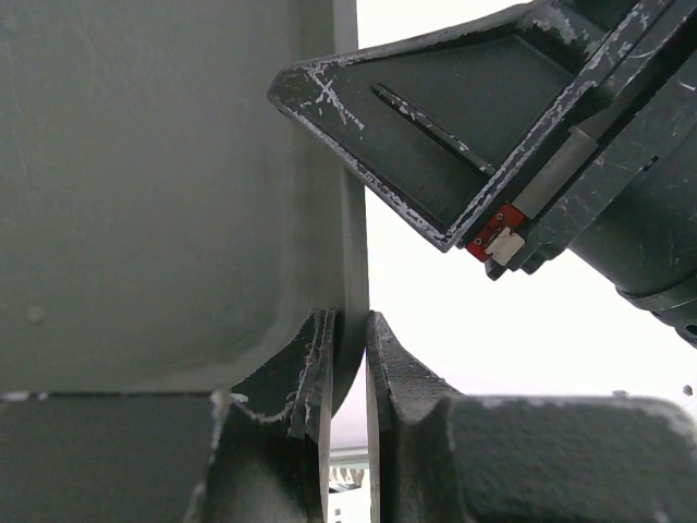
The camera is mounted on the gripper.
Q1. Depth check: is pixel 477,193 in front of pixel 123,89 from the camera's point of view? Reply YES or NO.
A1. YES

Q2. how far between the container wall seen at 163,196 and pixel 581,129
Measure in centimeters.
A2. ~15.7cm

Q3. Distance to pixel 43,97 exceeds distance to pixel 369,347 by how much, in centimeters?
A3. ~6.3cm

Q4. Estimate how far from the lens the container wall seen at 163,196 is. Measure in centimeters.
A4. ~18.2cm

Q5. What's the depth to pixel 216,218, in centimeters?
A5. ~18.6cm

